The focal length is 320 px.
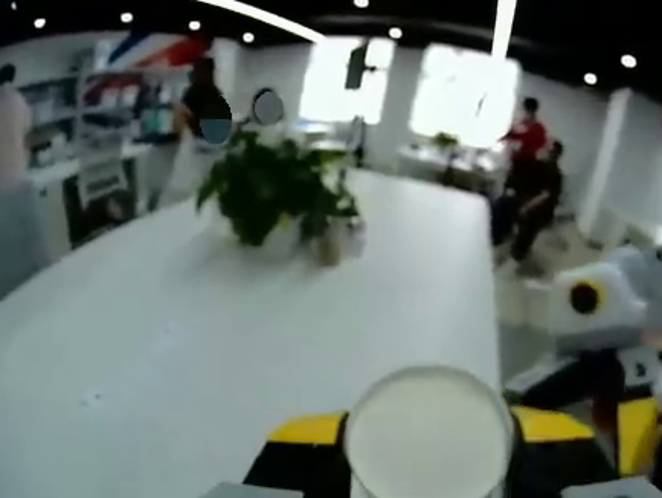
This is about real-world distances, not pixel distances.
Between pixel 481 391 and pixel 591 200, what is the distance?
5.25 m

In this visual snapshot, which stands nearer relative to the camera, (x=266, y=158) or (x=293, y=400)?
(x=293, y=400)

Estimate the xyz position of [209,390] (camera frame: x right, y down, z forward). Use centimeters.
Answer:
(-19.5, 20.1, 43.5)

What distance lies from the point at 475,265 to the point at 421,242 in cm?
19.2

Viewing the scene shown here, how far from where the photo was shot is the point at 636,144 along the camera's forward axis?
2907mm

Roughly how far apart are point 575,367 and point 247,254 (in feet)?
2.56

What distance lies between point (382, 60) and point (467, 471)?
5671 mm

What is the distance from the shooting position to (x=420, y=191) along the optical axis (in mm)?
1667

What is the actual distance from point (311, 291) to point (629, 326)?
60.9 centimetres

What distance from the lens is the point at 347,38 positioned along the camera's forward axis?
4.78 meters

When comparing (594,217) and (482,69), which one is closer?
(594,217)

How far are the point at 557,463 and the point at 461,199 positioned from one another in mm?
1721

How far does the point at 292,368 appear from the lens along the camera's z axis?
0.49 m

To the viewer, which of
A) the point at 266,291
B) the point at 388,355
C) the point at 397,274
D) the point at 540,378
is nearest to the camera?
the point at 540,378

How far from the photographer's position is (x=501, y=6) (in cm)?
223.7

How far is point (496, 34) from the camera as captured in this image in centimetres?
317.9

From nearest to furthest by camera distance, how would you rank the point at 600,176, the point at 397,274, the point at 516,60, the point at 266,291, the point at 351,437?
the point at 351,437 → the point at 266,291 → the point at 397,274 → the point at 600,176 → the point at 516,60

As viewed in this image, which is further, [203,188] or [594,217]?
[594,217]

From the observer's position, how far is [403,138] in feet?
16.16

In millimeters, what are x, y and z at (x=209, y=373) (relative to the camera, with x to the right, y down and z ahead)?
(-202, 186, 465)

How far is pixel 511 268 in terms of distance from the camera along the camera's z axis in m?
2.57

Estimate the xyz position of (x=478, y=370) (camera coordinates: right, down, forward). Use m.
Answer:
(0.246, 0.210, 0.490)

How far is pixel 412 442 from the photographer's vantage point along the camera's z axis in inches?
3.10
